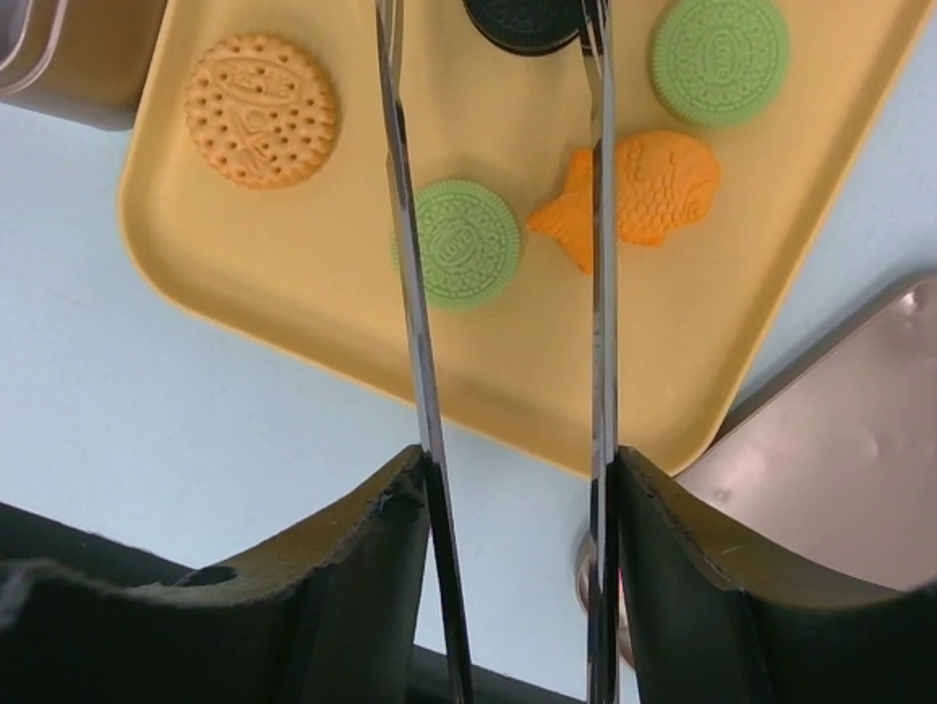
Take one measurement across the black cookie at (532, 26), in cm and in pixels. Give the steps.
Physical size ≈ 3.5 cm
Edges: (474, 26), (584, 26)
Size in pixels = 584 - 474 = 110 px
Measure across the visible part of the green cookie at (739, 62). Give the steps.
Physical size ≈ 4.3 cm
Edges: (652, 62), (788, 62)
Size in pixels = 788 - 652 = 136 px
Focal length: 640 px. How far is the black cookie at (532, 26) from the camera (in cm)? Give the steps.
Distance from the camera = focal length · physical size / size in pixels = 640 · 3.5 / 110 = 20.4 cm
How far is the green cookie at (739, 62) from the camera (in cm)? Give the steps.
Distance from the camera = focal length · physical size / size in pixels = 640 · 4.3 / 136 = 20.2 cm
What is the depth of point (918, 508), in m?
0.240
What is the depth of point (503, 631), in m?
0.260
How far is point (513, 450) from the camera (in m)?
0.242
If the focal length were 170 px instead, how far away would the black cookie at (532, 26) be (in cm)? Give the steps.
Distance from the camera = focal length · physical size / size in pixels = 170 · 3.5 / 110 = 5.4 cm
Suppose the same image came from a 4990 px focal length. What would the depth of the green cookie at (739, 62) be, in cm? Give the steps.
Distance from the camera = focal length · physical size / size in pixels = 4990 · 4.3 / 136 = 157.8 cm
